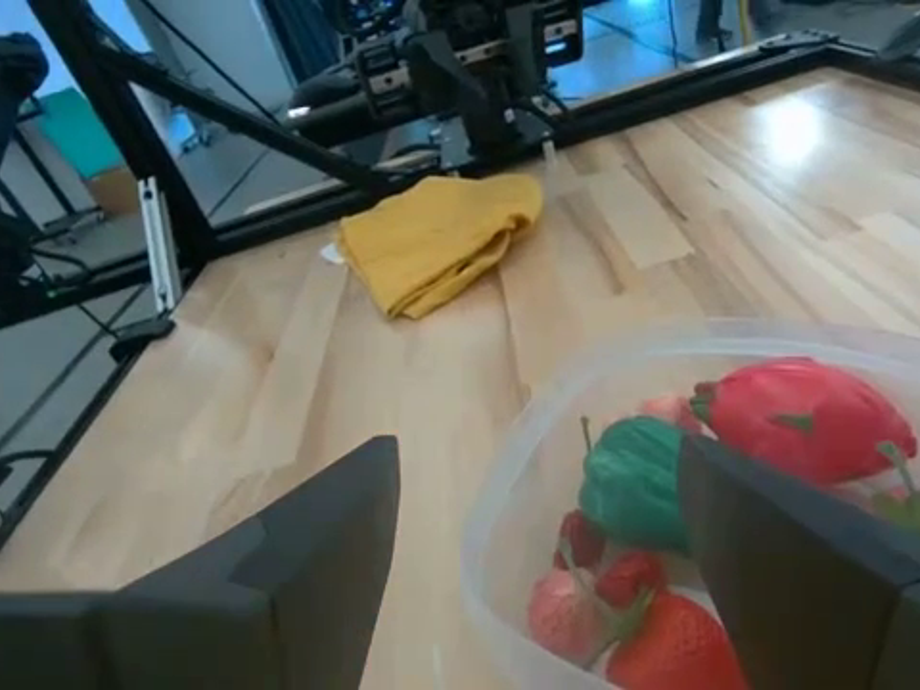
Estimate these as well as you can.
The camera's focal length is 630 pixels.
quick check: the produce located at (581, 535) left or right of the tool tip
My answer: right.
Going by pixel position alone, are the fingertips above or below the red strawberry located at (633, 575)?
The fingertips appear above the red strawberry located at (633, 575) in the frame.
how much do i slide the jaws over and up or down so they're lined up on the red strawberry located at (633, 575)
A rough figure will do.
Translate 0.04 m right and 0.09 m down.
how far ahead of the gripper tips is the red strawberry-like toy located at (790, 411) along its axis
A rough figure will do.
The red strawberry-like toy located at (790, 411): 0.11 m.
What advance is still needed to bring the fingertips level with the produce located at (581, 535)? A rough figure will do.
Around 0.10 m forward.
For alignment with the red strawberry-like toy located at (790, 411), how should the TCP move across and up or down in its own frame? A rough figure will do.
Move 0.10 m right and 0.04 m down.
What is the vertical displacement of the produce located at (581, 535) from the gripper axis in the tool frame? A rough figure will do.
About 0.09 m down.
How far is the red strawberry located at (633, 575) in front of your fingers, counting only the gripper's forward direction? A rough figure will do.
0.07 m or so.
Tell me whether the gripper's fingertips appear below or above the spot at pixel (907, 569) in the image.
In the image, the gripper's fingertips are above the spot at pixel (907, 569).
